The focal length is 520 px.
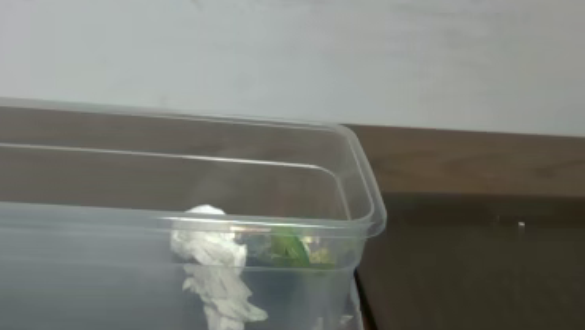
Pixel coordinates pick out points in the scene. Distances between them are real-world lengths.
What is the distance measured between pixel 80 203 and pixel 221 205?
0.10 m

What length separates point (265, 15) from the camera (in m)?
0.56

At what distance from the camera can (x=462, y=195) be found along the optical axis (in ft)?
1.54

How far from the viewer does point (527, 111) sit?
0.65 m

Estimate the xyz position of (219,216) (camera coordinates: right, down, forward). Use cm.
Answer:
(-3.5, 2.5, 24.5)

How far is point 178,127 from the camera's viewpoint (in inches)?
14.04

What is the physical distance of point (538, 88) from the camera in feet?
2.08

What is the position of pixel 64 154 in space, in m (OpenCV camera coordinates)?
(-0.159, -0.007, 0.357)

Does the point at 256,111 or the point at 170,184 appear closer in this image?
the point at 170,184

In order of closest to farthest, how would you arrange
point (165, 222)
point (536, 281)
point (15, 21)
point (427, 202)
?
1. point (165, 222)
2. point (536, 281)
3. point (427, 202)
4. point (15, 21)

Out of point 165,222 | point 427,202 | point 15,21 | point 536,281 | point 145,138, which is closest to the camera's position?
point 165,222

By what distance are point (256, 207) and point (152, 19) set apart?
27.2cm

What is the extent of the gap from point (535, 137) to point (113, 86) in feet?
1.68

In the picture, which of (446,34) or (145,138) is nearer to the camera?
(145,138)

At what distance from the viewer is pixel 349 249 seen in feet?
0.86

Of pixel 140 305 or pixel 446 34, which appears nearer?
pixel 140 305

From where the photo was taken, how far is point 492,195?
47.6cm

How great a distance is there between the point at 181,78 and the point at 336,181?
30.0 centimetres

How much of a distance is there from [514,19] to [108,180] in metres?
0.47

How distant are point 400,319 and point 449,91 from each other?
361 mm

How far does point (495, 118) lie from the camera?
644 mm

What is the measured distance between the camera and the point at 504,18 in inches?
23.23

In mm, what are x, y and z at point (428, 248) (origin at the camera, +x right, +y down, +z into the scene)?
(110, 67, 413)
